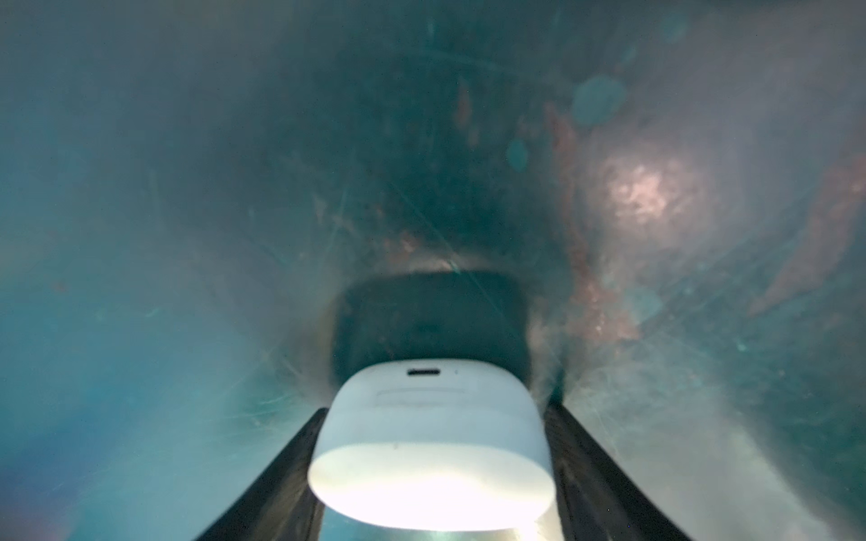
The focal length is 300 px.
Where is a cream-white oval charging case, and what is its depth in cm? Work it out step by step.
Position in the image: (431, 455)
Endpoints: (315, 445), (547, 445)
Size in the image = 547 - 315 = 232 px
Physical size ≈ 5.3 cm
Distance = focal length × physical size / size in the image = 300 × 5.3 / 232 = 6.9 cm
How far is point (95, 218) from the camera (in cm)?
7.0
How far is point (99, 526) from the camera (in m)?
0.173
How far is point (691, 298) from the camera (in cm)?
6.9
